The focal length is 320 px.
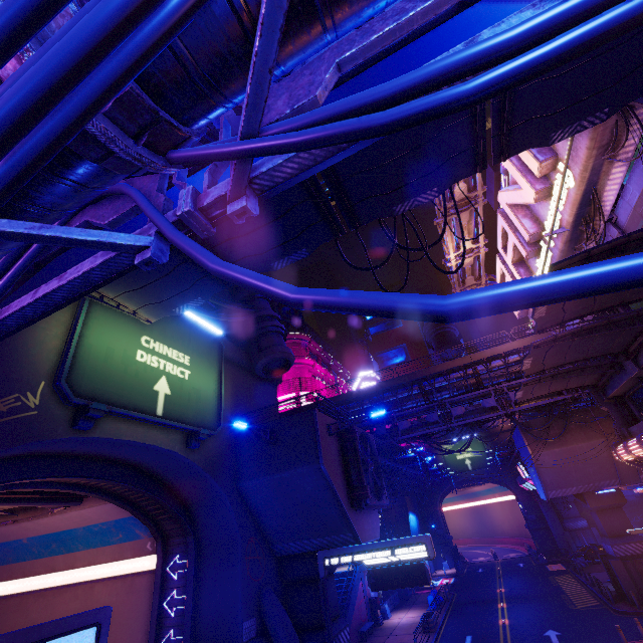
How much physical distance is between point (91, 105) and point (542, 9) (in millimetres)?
2933

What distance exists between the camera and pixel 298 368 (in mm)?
52469

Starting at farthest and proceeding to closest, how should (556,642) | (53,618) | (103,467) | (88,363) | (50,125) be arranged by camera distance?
1. (556,642)
2. (53,618)
3. (103,467)
4. (88,363)
5. (50,125)

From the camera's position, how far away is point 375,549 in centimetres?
1414

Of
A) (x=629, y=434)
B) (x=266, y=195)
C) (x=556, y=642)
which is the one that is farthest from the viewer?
(x=556, y=642)

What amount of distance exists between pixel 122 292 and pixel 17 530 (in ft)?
59.1

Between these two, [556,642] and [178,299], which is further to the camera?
[556,642]

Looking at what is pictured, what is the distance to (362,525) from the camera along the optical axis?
55.4ft

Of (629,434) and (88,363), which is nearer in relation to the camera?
(88,363)

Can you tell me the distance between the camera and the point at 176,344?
50.6ft

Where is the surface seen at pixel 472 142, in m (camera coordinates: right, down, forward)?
(3.85, -4.57, 8.20)

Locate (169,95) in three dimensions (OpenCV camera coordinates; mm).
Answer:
(-1136, -1684, 2400)

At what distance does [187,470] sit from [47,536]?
11450 millimetres

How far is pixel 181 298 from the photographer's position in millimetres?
11500

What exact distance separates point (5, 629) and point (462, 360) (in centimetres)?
3502

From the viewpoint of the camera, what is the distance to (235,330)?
68.9 ft

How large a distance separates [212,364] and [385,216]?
40.1 feet

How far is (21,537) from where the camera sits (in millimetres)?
18531

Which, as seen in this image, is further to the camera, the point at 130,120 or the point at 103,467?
the point at 103,467

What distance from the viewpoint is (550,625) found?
2356 centimetres

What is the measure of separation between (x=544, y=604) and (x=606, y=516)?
31.2 ft

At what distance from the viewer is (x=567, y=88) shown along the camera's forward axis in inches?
293

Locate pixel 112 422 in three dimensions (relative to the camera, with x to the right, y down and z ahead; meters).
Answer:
(-7.77, 3.74, 11.92)
